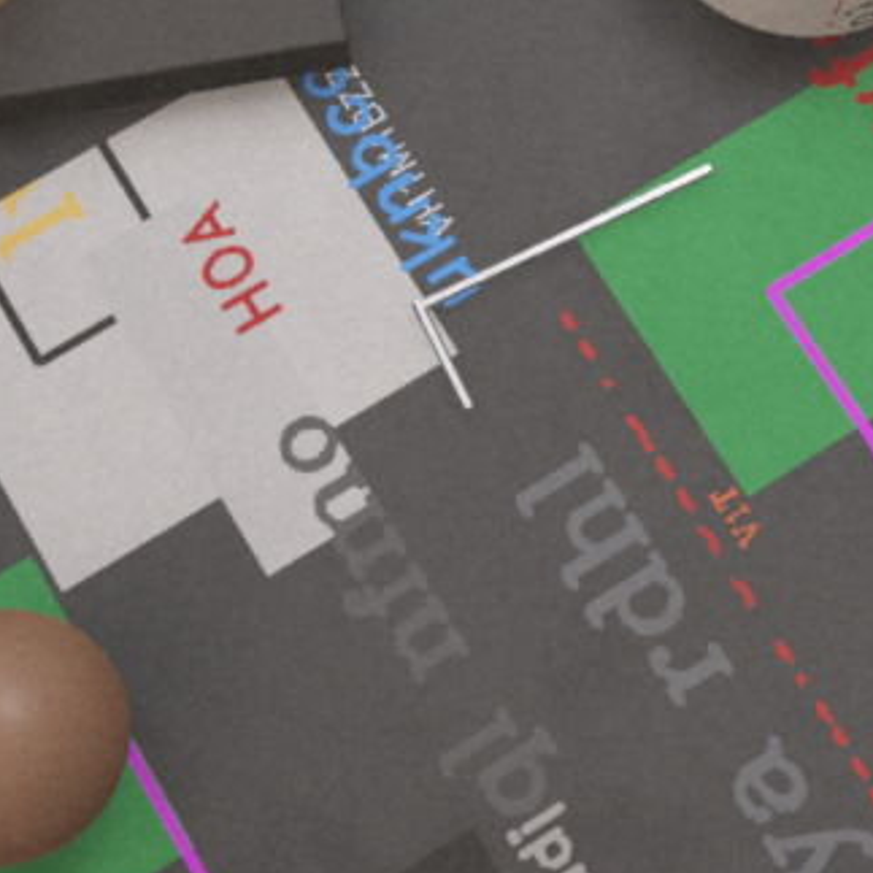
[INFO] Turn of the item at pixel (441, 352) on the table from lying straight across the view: 26°
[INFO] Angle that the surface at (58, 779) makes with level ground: 50°
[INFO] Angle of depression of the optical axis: 79°
